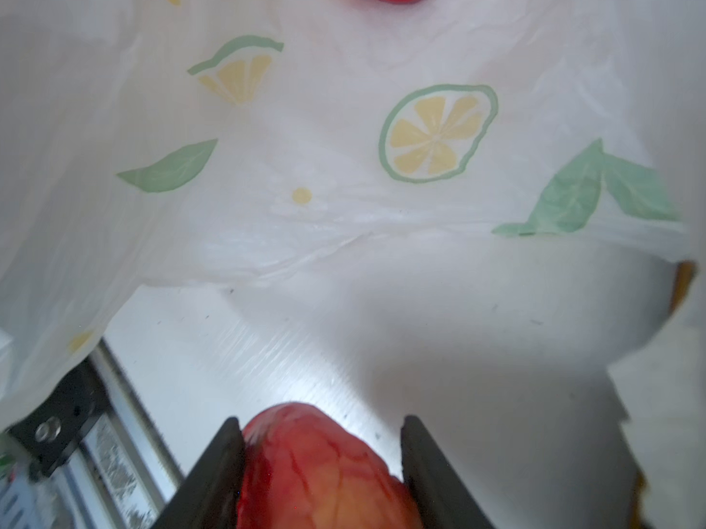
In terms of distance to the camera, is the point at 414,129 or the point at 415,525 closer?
the point at 415,525

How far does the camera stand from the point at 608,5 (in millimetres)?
179

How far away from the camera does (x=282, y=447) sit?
0.245ft

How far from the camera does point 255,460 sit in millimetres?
77

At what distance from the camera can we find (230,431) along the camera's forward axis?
0.241 ft

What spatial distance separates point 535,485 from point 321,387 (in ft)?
0.331

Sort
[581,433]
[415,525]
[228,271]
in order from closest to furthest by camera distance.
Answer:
1. [415,525]
2. [581,433]
3. [228,271]

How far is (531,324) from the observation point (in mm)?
162

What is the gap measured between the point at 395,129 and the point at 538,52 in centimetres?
8.0

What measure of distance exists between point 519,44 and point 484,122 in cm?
4.5

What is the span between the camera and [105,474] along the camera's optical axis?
191 millimetres

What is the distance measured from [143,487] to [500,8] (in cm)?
33.4

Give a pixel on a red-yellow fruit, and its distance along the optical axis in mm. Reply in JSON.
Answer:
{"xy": [321, 476], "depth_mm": 70}

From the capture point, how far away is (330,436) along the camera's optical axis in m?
0.079

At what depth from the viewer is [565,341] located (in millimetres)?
159

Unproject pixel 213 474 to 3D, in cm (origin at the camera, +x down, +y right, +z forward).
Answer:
(3.8, -2.8, 6.2)

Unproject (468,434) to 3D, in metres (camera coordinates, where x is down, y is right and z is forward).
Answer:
(0.073, 0.052, 0.159)

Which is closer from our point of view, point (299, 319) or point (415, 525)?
point (415, 525)
